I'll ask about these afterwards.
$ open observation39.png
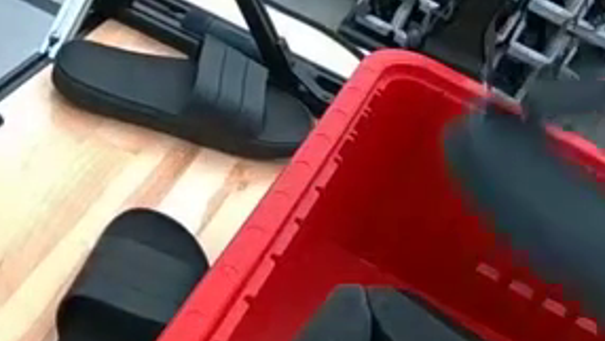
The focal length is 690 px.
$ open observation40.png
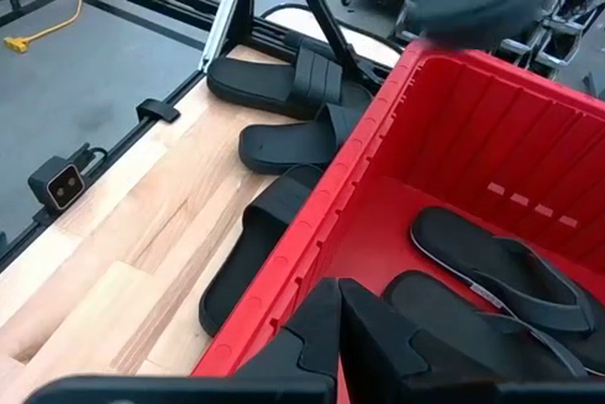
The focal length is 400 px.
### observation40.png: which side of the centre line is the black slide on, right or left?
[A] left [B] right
[B]

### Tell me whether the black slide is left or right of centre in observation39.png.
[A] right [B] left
[B]

